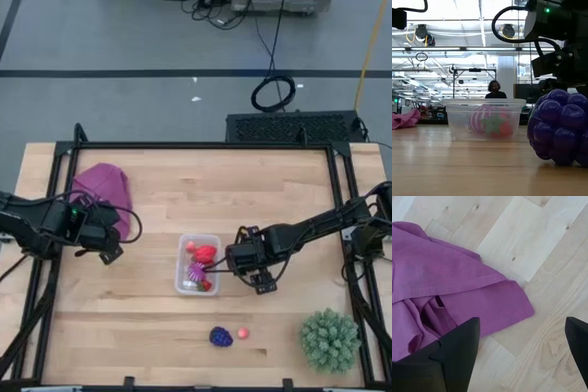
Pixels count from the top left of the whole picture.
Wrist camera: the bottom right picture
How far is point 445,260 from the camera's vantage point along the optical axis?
24.2cm

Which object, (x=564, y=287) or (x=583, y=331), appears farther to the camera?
(x=564, y=287)

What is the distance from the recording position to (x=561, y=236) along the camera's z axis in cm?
23.3

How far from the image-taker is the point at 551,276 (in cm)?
23.2

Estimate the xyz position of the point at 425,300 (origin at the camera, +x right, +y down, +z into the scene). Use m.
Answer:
(-0.085, 0.008, 0.243)

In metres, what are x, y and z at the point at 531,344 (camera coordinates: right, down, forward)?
(0.056, 0.067, 0.231)

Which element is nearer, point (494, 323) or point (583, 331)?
point (583, 331)

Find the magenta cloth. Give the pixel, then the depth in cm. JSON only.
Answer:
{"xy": [430, 294], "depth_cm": 24.4}

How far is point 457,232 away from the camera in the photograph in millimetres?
279

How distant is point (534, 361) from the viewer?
0.747 ft

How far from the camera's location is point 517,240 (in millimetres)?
250

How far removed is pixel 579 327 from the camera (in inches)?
3.30

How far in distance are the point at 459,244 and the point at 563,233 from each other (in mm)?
153

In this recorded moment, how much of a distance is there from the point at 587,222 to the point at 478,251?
6.17 inches

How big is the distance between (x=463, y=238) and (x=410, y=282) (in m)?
0.099

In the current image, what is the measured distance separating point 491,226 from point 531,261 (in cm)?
8.2

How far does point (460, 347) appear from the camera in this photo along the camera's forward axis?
7.6 centimetres

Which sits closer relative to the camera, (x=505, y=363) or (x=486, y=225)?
(x=505, y=363)
